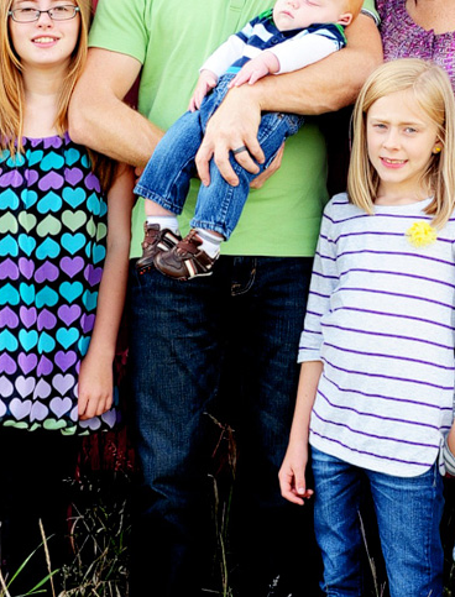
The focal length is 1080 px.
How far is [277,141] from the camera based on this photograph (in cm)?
261

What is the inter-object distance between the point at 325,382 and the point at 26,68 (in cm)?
111

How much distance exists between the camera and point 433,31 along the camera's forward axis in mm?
2713

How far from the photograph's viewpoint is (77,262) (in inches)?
108

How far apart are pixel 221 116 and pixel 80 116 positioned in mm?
397

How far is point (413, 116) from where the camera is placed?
242cm

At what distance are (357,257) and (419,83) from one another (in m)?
0.43

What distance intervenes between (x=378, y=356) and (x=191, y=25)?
3.24 feet

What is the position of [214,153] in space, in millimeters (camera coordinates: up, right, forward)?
(341, -31, 2534)

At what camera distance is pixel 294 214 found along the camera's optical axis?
9.00 feet

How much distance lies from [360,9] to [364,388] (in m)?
0.95

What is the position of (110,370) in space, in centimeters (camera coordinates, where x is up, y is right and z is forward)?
(-17, -29, 280)

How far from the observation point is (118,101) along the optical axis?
8.89 feet

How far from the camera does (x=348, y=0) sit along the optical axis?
2593 mm

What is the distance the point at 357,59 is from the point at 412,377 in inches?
31.0

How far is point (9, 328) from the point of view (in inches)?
108

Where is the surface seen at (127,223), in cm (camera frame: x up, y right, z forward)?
(20, -26, 285)

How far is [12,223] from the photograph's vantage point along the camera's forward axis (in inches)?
108
